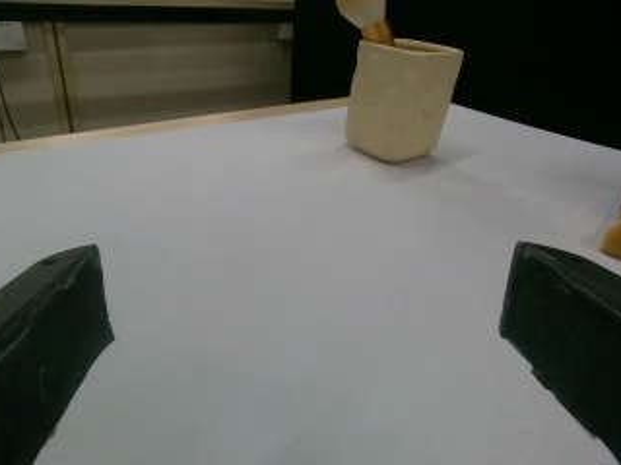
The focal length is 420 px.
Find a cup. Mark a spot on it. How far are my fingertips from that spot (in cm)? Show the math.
Where the fingertips would meet: at (298, 261), depth ≈ 11.4 cm
Cup: at (406, 74), depth ≈ 38.3 cm
Ahead = object depth - fingertip depth = 38.3 - 11.4 = 26.9 cm
Right of the fingertips ≈ 12.2 cm
Down from the fingertips ≈ -15.3 cm
Straight-line distance = √(ahead² + right² + down²) = √(26.9² + 12.2² + (-15.3)²) = 33.3 cm
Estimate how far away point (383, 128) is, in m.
0.418
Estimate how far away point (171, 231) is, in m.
0.296
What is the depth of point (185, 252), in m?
0.274
